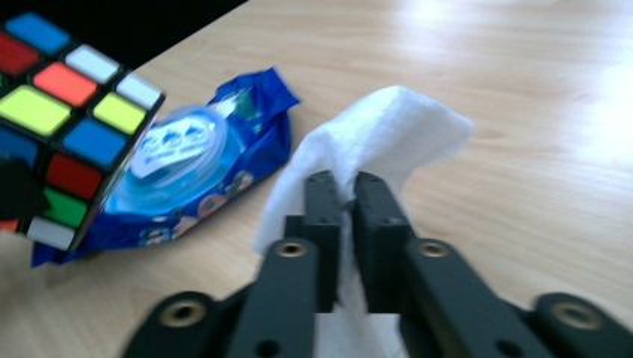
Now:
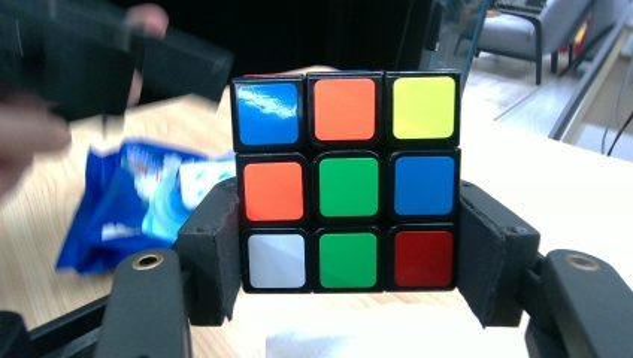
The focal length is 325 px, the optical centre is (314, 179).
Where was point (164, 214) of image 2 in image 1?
[126, 191]
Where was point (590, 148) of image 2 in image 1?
out of view
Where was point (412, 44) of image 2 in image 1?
out of view
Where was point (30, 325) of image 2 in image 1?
[34, 317]
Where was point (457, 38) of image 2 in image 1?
out of view
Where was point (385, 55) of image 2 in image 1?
out of view
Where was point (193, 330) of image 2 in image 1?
[170, 285]
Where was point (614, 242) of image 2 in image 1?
[585, 89]
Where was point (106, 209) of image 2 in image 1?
hidden
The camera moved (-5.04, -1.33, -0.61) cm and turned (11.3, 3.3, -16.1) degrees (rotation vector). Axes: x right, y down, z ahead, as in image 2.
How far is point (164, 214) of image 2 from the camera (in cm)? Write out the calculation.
Match in image 1: (126, 191)
Lens distortion: small
Without the rotation = (126, 191) rotated by (-11.3, -3.3, 16.1) degrees = (93, 199)
Parallax in x = 93 - 164 = -71 px
Pixels from centre = 93 - 314 = -221 px
Depth = (focal length * move right - pixels from centre * move ahead) / parallax = (325 * (-5.04) - (-221) * (-0.61)) / (-71) = (-1638 - 134.81) / (-71) = -1772.81 / (-71) = 25.0 cm
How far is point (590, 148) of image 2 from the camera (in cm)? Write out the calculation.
Match in image 1: out of view, so can't triangulate
Estimated depth ≈ 130.2 cm
